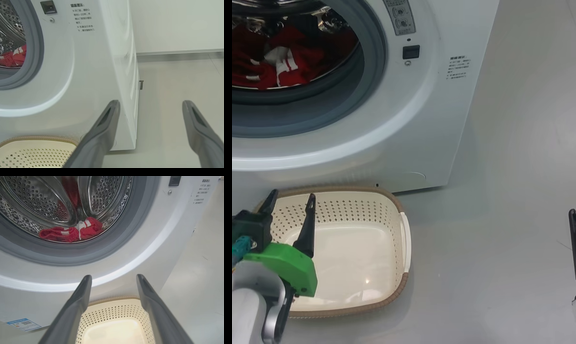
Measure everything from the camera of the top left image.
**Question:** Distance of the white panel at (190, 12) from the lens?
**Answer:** Looks like 767 mm.

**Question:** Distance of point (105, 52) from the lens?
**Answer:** Looks like 318 mm.

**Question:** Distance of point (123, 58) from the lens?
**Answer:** Looks like 419 mm.

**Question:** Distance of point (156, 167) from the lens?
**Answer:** Looks like 459 mm.

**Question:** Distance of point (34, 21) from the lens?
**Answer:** Looks like 322 mm.

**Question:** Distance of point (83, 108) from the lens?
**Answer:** Looks like 411 mm.

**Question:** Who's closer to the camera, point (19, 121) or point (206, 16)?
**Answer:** Point (19, 121).

